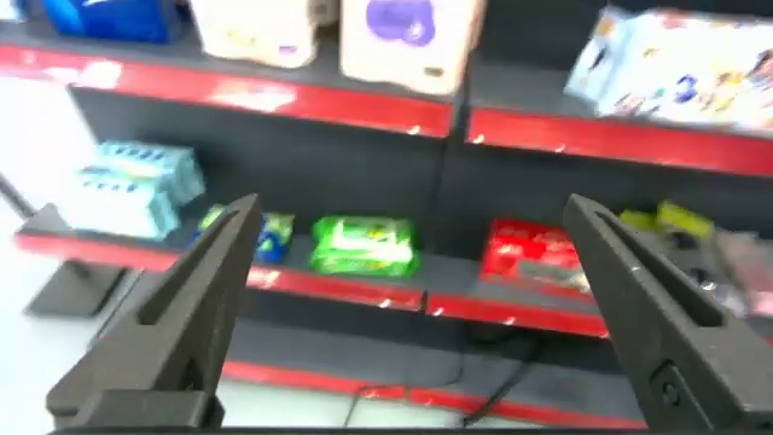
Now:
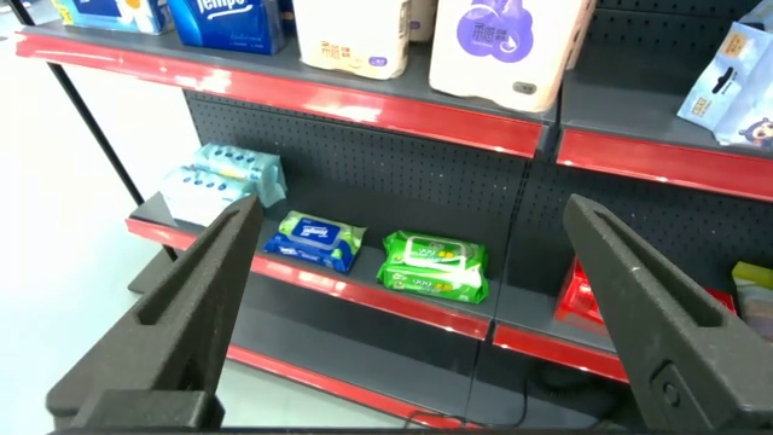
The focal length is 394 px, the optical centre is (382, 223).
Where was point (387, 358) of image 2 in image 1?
[328, 340]
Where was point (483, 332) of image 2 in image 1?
[417, 304]
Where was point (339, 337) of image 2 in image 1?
[278, 327]
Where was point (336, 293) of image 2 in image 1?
[268, 284]
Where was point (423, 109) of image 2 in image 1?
[337, 96]
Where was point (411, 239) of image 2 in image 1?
[341, 223]
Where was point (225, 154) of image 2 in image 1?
[128, 152]
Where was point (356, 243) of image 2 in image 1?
[286, 232]
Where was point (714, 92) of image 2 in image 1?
[593, 68]
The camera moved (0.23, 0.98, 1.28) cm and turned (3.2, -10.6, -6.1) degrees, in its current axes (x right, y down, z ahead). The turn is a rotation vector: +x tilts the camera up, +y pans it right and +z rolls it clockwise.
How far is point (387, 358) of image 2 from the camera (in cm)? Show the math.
In image 1: (328, 340)
Lens distortion: small
With the camera's turn undone = (328, 340) rotated by (-3.2, 10.6, 6.1) degrees = (387, 360)
Parallax in y = 360 - 358 = 2 px, too small to triangulate
Depth by eye ~ 97.4 cm
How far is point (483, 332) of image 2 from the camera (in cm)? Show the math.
In image 1: (417, 304)
Lens distortion: small
With the camera's turn undone = (417, 304) rotated by (-3.2, 10.6, 6.1) degrees = (483, 338)
Parallax in y = 338 - 332 = 6 px, too small to triangulate
Depth by eye ~ 69.6 cm
